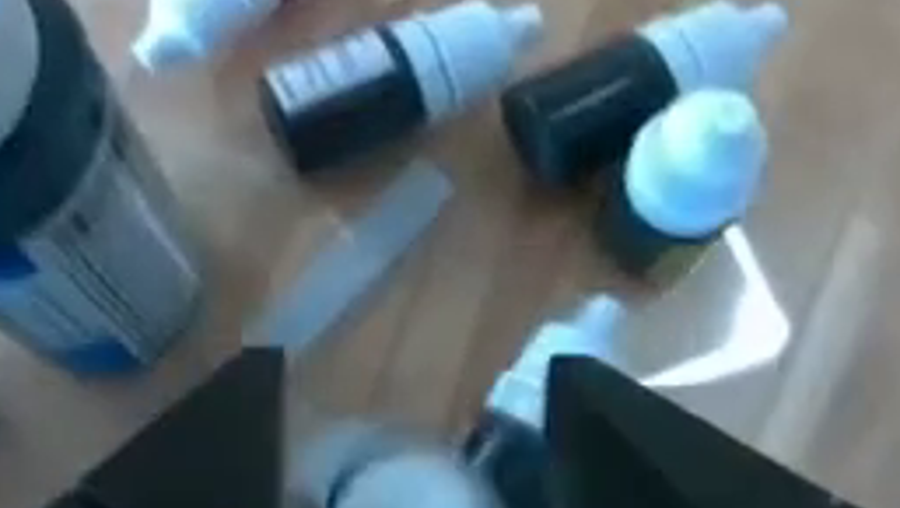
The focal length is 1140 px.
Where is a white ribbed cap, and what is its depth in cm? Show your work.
Position in the image: (712, 40)
Opposite edges: (653, 45), (772, 45)
Span in pixels = 772 - 653 = 119 px
Real span ~ 1.9 cm
Distance from the camera = focal length * real span / span in pixels = 1140 * 1.9 / 119 = 18.2 cm
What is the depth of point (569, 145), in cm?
17.3
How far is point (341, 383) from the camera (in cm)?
18.2
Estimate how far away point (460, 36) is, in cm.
17.9
